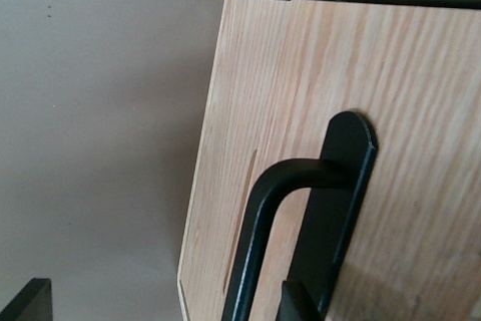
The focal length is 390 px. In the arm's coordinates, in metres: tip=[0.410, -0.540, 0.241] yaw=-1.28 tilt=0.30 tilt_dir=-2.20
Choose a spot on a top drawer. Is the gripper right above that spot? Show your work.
Top drawer: pixel (390, 156)
Spot straight below the gripper: (133, 104)
Offset right in the picture ≈ 0.074 m
Offset up in the picture ≈ 0.057 m (as if seen from straight overhead; perspective puts the point's pixel below the landing spot)
Picture right, in the arm's axes = (cos(yaw), sin(yaw)) = (cos(-1.28), sin(-1.28)) = (0.287, -0.958)
Picture up, in the arm's axes = (-sin(yaw), cos(yaw)) = (0.958, 0.287)
Move = offset right × picture right + offset up × picture up = 0.074 × (0.287, -0.958) + 0.057 × (0.958, 0.287) = (0.076, -0.055) m
New position = tip + move = (0.410, -0.540) + (0.076, -0.055) = (0.486, -0.595) m
Length of the move = √(0.076² + (-0.055)²) = 0.094 m
Lined up (within 0.02 m)? 0.094 ≥ 0.02, so no
